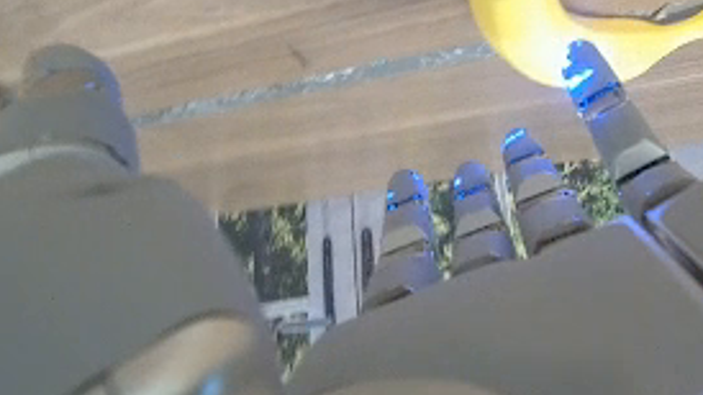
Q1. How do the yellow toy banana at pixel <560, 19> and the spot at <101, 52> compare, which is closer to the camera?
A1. the yellow toy banana at pixel <560, 19>

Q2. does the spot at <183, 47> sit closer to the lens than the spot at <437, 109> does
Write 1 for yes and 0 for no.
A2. 1

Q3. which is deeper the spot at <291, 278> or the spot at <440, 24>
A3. the spot at <291, 278>

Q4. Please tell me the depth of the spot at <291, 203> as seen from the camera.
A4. approx. 66.4 centimetres

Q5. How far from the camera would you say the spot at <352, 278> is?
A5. approx. 61.6 centimetres

